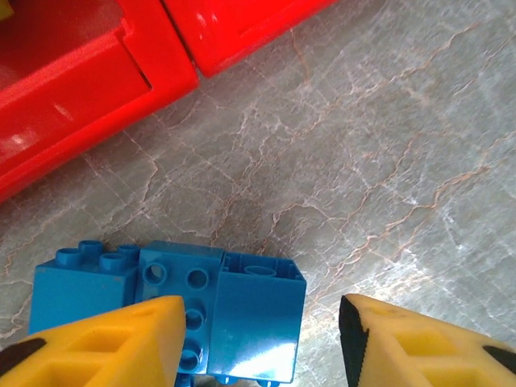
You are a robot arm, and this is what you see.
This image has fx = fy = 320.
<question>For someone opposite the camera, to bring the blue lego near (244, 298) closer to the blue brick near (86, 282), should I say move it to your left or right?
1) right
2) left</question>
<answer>1</answer>
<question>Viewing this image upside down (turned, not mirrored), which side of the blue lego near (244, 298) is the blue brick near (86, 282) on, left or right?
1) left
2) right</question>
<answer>2</answer>
